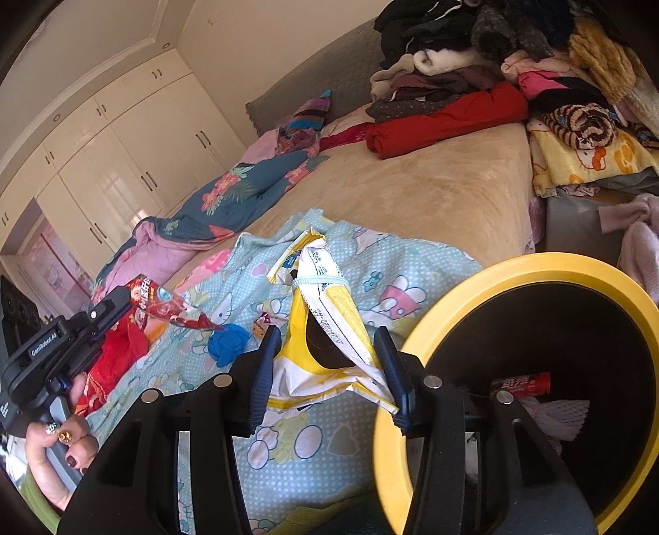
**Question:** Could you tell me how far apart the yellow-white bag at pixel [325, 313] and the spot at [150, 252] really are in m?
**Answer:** 1.291 meters

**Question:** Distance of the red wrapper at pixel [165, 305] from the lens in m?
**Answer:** 0.165 meters

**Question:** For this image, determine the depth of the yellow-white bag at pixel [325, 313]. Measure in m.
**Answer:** 0.113 meters

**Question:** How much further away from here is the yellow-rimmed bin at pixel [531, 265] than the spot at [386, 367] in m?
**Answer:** 0.085 meters

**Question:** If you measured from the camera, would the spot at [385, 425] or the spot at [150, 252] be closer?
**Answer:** the spot at [385, 425]

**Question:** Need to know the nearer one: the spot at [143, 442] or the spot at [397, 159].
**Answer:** the spot at [143, 442]

